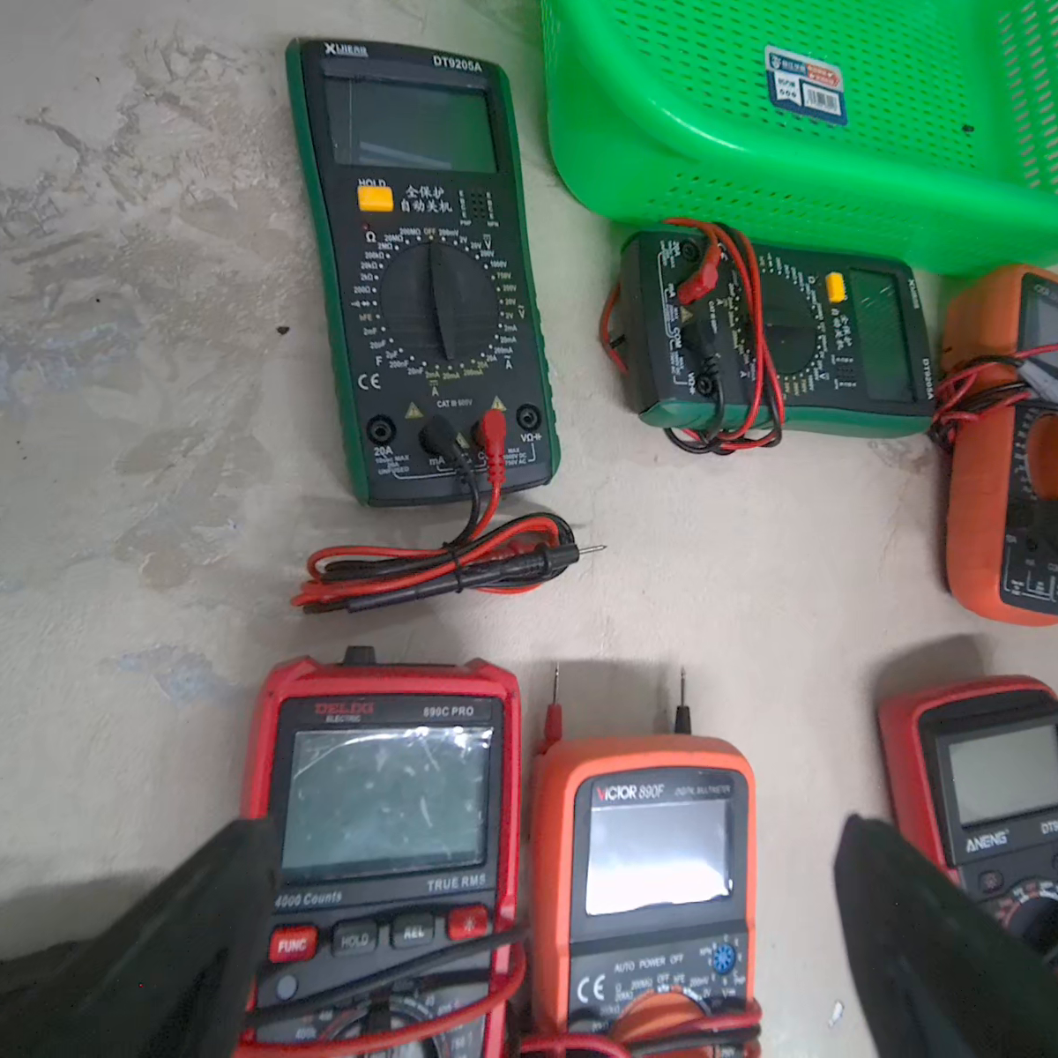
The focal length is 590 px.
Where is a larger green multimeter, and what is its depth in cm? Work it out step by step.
Pixel: (402, 115)
Endpoints: (322, 278), (525, 246)
Span in the image = √((525 - 322)² + (278 - 246)²) = 206 px
Physical span ≈ 7.8 cm
Depth = focal length · physical span / span in the image = 590 · 7.8 / 206 = 22.3 cm
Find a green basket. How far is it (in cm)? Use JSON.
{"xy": [1042, 134], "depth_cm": 35.9}
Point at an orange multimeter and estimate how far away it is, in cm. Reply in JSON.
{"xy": [643, 821], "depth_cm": 19.9}
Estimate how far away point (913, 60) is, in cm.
36.5
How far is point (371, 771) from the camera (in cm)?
17.1
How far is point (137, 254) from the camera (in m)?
0.21
